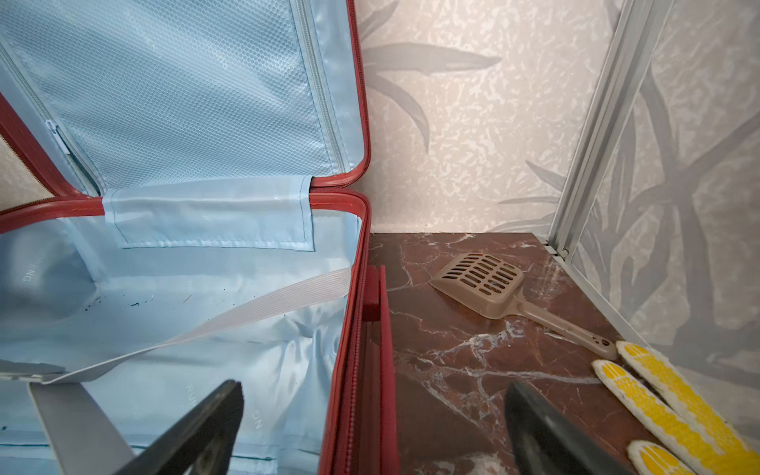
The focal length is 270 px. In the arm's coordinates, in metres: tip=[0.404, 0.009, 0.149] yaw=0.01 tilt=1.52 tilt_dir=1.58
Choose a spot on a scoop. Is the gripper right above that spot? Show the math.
Scoop: at (477, 284)
Where the gripper would land: below the image
Offset right in the image ≈ 0.122 m
Offset up in the image ≈ 0.200 m
Image right, in the arm's axes = (cos(yaw), sin(yaw)) = (cos(0.01), sin(0.01)) = (1.000, 0.010)
Image up, in the arm's axes = (-sin(yaw), cos(yaw)) = (-0.010, 1.000)
Move = offset right × image right + offset up × image up = 0.122 × (1.000, 0.010) + 0.200 × (-0.010, 1.000) = (0.120, 0.201) m
Target = tip + move = (0.404, 0.009) + (0.120, 0.201) = (0.524, 0.210) m
Length of the move = √(0.120² + 0.201²) = 0.234 m
Lined up (within 0.02 m)? 0.234 ≥ 0.02, so no
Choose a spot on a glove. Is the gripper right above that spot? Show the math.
Glove: at (647, 399)
Where the gripper would land: below the image
Offset right in the image ≈ 0.226 m
Offset up in the image ≈ 0.077 m
Image right, in the arm's axes = (cos(yaw), sin(yaw)) = (cos(0.01), sin(0.01)) = (1.000, 0.010)
Image up, in the arm's axes = (-sin(yaw), cos(yaw)) = (-0.010, 1.000)
Move = offset right × image right + offset up × image up = 0.226 × (1.000, 0.010) + 0.077 × (-0.010, 1.000) = (0.225, 0.079) m
Target = tip + move = (0.404, 0.009) + (0.225, 0.079) = (0.629, 0.088) m
Length of the move = √(0.225² + 0.079²) = 0.238 m
Lined up (within 0.02 m)? 0.238 ≥ 0.02, so no
